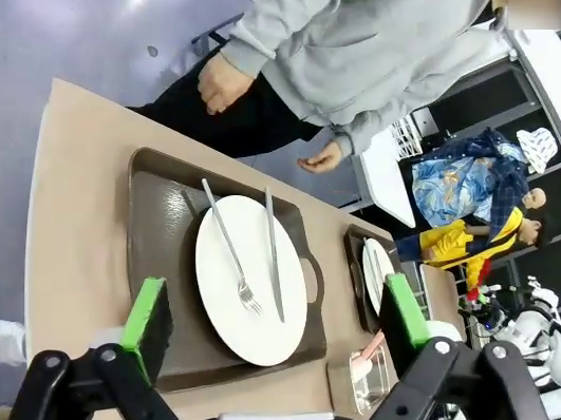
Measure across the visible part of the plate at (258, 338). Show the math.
Physical size ≈ 25.6 cm
Edge pixels: (229, 196), (271, 365)
Apparent size = sqrt((271 - 229)^2 + (365 - 196)^2) = 174 px
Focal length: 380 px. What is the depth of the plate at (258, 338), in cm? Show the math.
Depth = focal length * physical size / apparent size = 380 * 25.6 / 174 = 55.9 cm
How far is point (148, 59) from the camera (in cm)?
186.7
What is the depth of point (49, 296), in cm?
30.8
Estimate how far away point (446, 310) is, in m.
2.241
